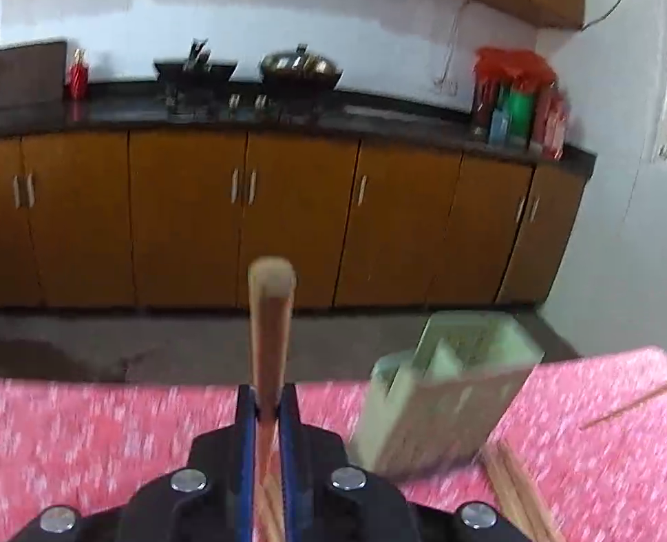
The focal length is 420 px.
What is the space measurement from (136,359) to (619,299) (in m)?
1.98

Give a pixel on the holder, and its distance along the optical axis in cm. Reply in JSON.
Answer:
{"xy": [448, 390], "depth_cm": 28.8}

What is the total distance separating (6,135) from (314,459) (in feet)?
4.92

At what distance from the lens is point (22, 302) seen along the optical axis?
131.3 cm

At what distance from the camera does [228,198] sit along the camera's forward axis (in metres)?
1.37

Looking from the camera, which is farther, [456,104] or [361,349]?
[456,104]

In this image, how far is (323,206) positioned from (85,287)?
0.93 metres

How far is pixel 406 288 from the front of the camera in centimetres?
176.0

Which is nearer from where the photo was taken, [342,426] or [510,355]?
[510,355]

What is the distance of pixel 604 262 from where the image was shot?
166.1 cm

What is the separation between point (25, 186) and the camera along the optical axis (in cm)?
112.3

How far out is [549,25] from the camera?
1.76m

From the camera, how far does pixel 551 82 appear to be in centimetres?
178.7

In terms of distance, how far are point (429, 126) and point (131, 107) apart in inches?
47.73

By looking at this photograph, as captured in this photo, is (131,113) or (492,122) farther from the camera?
(492,122)

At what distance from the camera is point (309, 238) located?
5.001ft

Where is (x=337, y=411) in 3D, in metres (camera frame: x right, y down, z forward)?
(0.007, 0.144, 0.420)

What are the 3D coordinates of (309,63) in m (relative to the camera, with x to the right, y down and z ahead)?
(-0.064, -0.756, 1.409)
